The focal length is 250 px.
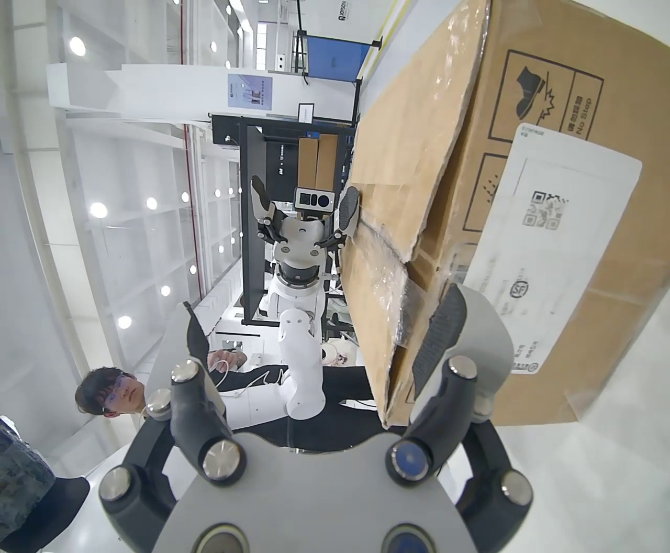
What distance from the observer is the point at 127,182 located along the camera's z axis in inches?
152.70

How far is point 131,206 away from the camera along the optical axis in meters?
3.958

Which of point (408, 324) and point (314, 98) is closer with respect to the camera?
point (408, 324)

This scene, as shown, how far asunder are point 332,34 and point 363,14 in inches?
17.42

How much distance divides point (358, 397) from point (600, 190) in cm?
99.5

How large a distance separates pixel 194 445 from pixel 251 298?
3.272ft

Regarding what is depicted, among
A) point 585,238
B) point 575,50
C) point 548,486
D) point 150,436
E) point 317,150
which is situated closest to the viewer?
point 150,436

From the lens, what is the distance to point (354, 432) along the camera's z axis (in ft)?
2.754

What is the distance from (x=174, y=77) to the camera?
135.66 inches

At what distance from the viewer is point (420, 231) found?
0.134m

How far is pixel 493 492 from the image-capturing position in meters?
0.059

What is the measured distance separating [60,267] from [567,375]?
471.3 centimetres

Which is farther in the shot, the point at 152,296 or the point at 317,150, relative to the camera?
the point at 152,296

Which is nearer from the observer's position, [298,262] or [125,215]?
[298,262]

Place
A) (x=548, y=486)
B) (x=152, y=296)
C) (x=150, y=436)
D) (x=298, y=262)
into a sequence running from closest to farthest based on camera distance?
(x=150, y=436), (x=548, y=486), (x=298, y=262), (x=152, y=296)

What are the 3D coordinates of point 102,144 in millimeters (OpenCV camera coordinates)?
(-3289, -1935, 3406)

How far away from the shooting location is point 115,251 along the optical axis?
3.709 meters

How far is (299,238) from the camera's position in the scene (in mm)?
332

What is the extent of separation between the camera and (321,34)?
266.9 cm

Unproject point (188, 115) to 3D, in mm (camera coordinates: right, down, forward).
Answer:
(-2145, -2444, 3665)

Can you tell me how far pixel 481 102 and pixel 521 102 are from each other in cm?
1.8

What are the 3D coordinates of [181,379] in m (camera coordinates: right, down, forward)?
(-0.045, 0.030, 0.075)

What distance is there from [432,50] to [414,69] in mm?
24
